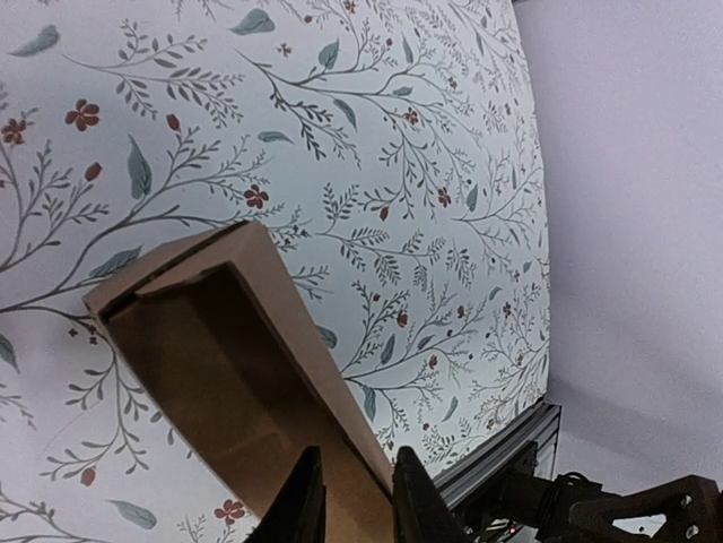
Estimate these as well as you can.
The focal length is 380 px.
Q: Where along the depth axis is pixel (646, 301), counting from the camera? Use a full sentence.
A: Measured from the camera, pixel (646, 301) is 45.1 centimeters away.
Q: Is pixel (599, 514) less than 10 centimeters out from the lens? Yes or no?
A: No.
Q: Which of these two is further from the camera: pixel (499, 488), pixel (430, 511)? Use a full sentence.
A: Between pixel (499, 488) and pixel (430, 511), the object deeper in the scene is pixel (499, 488).
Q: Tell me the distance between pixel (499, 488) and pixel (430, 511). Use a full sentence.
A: The Euclidean distance from pixel (499, 488) to pixel (430, 511) measures 42.0 centimeters.
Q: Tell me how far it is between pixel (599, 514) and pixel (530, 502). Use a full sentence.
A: Pixel (599, 514) and pixel (530, 502) sit about 28.5 centimeters from each other.
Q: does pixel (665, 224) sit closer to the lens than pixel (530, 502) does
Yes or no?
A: No.
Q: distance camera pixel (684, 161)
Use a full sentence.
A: Pixel (684, 161) lies at roughly 39.6 centimeters from the camera.
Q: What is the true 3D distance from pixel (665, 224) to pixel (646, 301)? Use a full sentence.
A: The distance from pixel (665, 224) to pixel (646, 301) is 11.5 centimeters.
